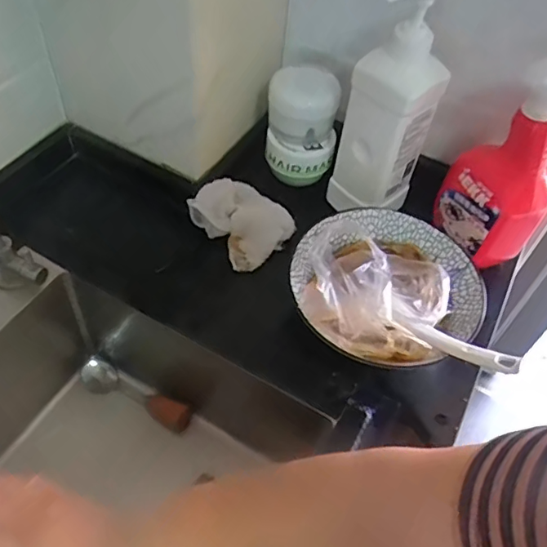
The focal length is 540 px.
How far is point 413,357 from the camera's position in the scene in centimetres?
50.9

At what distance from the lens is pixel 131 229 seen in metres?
0.670

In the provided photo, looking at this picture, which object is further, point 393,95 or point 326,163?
point 326,163

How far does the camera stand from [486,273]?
0.683 metres

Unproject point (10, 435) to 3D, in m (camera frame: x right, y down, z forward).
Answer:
(-0.350, 0.215, 0.723)

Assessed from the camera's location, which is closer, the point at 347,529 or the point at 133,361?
the point at 347,529

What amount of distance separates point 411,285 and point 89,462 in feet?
1.425

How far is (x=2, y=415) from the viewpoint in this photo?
718mm

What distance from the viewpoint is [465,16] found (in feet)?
2.689

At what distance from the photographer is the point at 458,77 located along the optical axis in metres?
0.632

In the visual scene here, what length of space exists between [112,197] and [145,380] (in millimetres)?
243

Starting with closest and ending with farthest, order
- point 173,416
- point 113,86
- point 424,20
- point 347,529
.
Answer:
point 347,529 < point 424,20 < point 113,86 < point 173,416

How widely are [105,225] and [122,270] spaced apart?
0.070 meters

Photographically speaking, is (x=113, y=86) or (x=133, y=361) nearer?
(x=113, y=86)

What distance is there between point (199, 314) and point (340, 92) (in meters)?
0.313

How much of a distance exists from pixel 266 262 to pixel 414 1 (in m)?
0.314

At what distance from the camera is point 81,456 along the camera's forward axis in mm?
662

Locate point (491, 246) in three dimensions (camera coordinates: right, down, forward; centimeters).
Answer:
(27.0, -3.4, 67.5)

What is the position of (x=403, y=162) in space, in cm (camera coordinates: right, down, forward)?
(15.0, -12.8, 62.9)

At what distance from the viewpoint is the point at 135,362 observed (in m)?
0.716

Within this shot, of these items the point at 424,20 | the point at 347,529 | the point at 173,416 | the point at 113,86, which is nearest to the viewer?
the point at 347,529

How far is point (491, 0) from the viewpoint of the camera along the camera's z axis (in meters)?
0.712

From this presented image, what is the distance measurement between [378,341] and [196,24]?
1.151 feet
